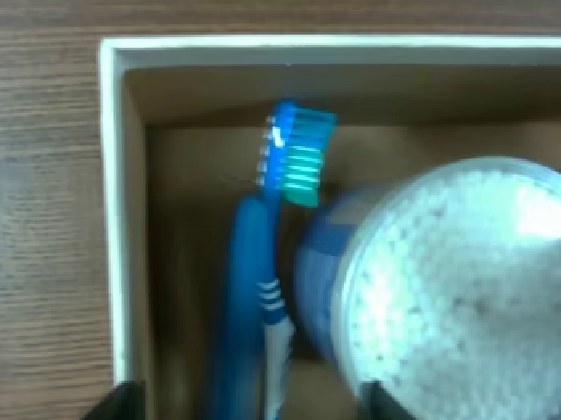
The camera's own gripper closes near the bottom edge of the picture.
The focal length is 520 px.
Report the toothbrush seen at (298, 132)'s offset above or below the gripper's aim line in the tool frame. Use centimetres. 3.0 up
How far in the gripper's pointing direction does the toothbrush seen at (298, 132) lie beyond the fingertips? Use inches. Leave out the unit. 3.0
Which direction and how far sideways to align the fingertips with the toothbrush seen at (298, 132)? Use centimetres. 1.3 right
